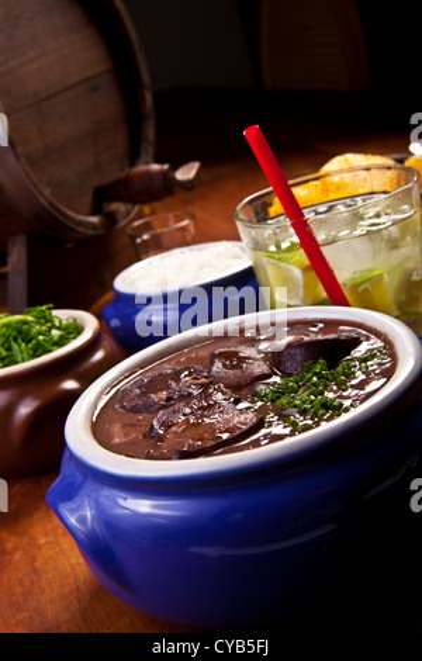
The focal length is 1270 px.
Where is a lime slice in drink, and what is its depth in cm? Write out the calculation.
Position in the image: (293, 279)
Opposite edges: (270, 253), (314, 303)
Apparent span = sqrt((314 - 270)^2 + (303 - 253)^2) = 67 px
Physical span: about 3.4 cm
Distance = focal length * physical span / apparent span = 1270 * 3.4 / 67 = 64.4 cm
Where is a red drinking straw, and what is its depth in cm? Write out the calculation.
Position in the image: (296, 215)
Opposite edges: (249, 127), (341, 304)
Apparent span = sqrt((341 - 249)^2 + (304 - 127)^2) = 199 px
Physical span: about 9.8 cm
Distance = focal length * physical span / apparent span = 1270 * 9.8 / 199 = 62.5 cm
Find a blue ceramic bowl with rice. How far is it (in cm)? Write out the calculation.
Position in the image: (180, 293)
Opposite edges: (104, 319), (251, 267)
Apparent span = sqrt((251 - 104)^2 + (319 - 267)^2) = 156 px
Physical span: about 9.2 cm
Distance = focal length * physical span / apparent span = 1270 * 9.2 / 156 = 74.9 cm
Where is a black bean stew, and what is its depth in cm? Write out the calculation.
Position in the image: (242, 393)
Opposite edges: (93, 429), (391, 353)
Apparent span = sqrt((391 - 93)^2 + (429 - 353)^2) = 308 px
Physical span: about 13.6 cm
Distance = focal length * physical span / apparent span = 1270 * 13.6 / 308 = 56.1 cm
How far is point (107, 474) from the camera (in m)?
0.521
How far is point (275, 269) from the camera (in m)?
0.673
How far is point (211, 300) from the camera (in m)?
0.738
